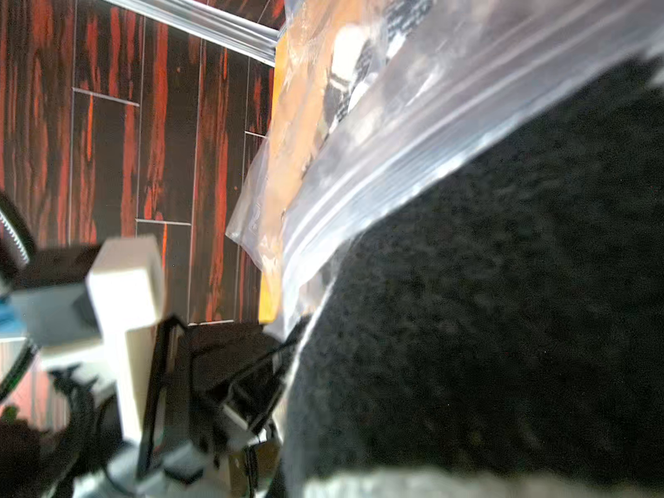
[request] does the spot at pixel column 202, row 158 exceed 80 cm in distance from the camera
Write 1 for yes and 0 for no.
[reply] 0
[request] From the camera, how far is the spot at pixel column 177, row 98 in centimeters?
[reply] 59.8 cm
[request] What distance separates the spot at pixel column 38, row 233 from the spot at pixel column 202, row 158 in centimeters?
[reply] 34.8 cm
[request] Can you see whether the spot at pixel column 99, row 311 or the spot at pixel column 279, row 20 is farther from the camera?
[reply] the spot at pixel column 279, row 20
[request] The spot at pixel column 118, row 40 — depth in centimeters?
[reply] 53.4 cm
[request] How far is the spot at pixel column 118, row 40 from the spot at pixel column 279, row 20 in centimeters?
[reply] 33.9 cm
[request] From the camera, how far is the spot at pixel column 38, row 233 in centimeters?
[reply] 49.4 cm
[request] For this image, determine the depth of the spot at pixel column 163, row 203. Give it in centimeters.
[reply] 60.3 cm
